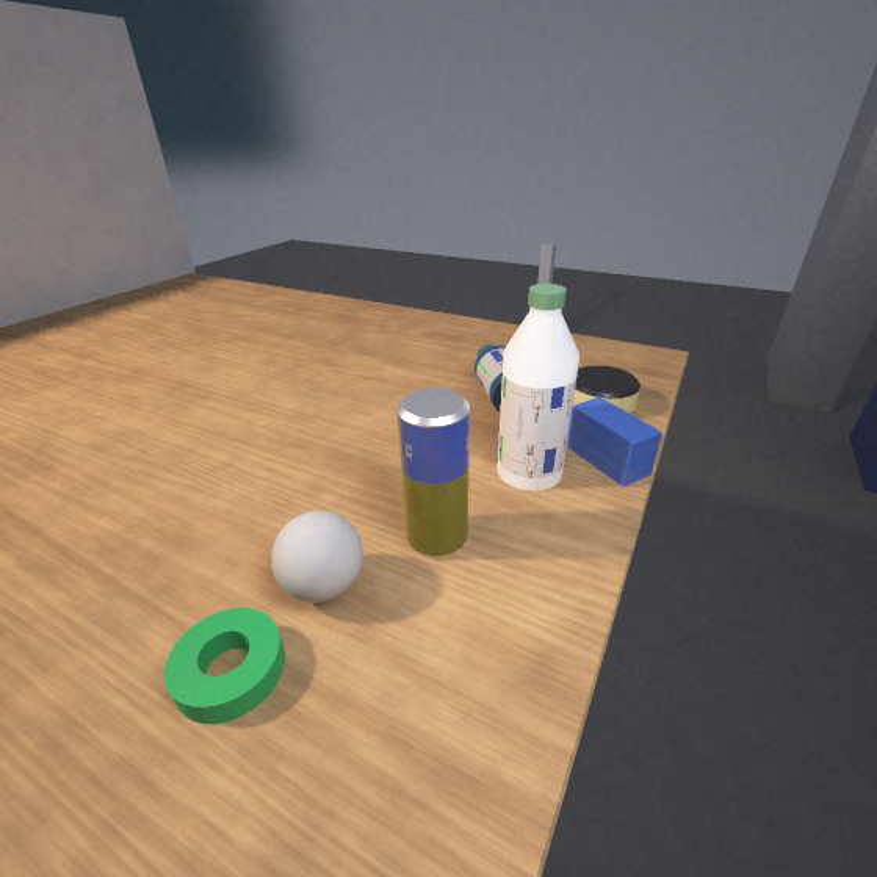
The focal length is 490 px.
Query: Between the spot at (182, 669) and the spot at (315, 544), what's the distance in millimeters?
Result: 109
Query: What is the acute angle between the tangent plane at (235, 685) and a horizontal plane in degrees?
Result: 0
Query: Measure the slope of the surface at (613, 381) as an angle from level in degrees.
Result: 0
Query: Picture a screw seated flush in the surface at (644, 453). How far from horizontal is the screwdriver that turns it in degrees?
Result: 0
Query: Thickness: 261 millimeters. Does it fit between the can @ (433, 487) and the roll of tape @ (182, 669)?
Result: No.
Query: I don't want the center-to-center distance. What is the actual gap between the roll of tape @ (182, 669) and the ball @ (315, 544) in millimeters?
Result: 19
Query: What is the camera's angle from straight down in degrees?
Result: 57
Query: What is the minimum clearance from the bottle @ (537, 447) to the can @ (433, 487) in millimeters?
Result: 75
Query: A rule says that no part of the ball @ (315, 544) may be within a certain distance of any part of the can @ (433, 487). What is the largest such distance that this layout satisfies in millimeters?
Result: 42
